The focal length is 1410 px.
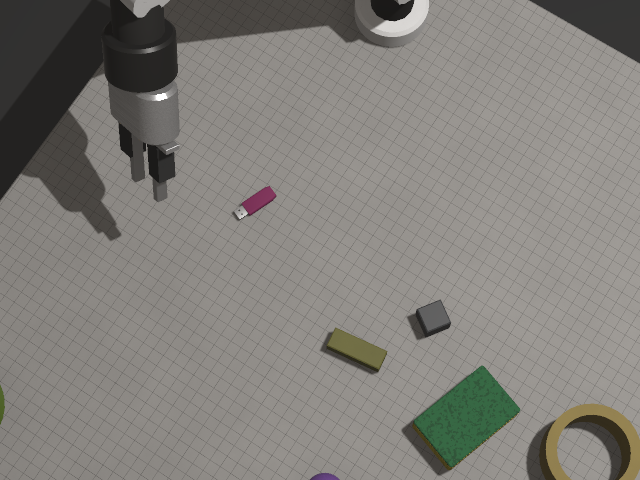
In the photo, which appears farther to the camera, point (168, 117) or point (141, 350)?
point (141, 350)

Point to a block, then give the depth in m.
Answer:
[356, 349], 1.512 m

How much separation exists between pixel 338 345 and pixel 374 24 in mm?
372

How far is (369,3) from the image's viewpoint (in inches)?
63.34

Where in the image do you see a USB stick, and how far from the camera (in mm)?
(255,202), 1571 mm

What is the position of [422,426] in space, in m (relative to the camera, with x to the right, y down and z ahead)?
(0.108, 0.196, 1.475)

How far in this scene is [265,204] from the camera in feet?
5.160

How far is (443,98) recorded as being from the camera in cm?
161.3

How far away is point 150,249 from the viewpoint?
156.5 centimetres

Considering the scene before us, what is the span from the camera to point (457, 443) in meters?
1.470

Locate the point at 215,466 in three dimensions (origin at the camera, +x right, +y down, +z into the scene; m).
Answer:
(-0.111, 0.241, 1.498)

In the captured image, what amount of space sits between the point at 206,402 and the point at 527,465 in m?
0.350

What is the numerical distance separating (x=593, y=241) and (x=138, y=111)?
537mm

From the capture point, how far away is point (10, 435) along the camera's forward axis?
150.9cm

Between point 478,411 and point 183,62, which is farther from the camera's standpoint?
point 183,62

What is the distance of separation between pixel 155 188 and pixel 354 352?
279 mm

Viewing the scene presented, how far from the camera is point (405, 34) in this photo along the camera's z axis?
1602 mm

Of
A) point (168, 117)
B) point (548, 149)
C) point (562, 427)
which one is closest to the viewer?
point (168, 117)

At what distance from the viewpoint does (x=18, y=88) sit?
2.439m
